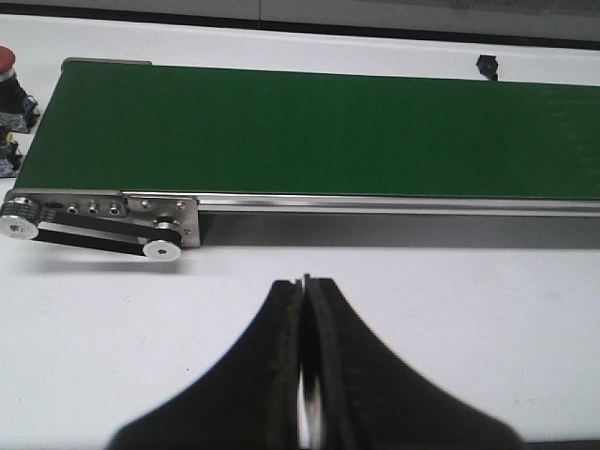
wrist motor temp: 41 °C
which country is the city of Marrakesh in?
Morocco

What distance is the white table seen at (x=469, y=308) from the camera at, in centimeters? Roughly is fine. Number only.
38

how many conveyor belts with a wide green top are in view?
There is one wide green conveyor belt.

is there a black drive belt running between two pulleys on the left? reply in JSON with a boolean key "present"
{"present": true}

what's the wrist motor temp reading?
The wrist motor temperature is 41 °C.

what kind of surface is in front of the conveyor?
It's a plain, smooth white surface.

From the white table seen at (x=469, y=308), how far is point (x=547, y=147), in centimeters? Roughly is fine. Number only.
16

